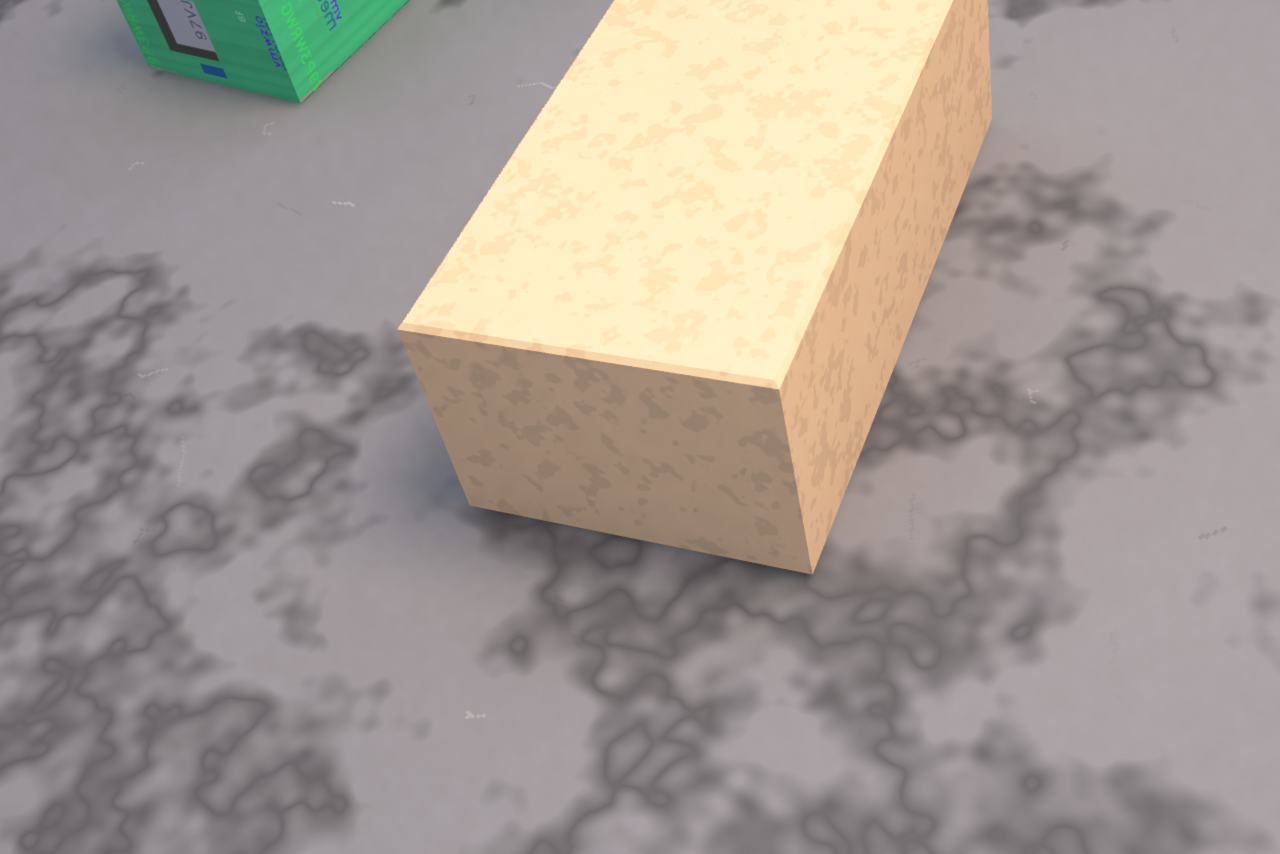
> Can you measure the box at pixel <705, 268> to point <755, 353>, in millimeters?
My estimate is 19 mm.
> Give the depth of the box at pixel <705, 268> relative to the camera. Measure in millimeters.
Depth: 231 mm.
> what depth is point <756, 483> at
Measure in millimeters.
Point <756, 483> sits about 231 mm away.
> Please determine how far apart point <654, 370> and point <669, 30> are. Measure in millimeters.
It's about 79 mm.
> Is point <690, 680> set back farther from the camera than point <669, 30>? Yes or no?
no
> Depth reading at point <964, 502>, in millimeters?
It's about 247 mm away.
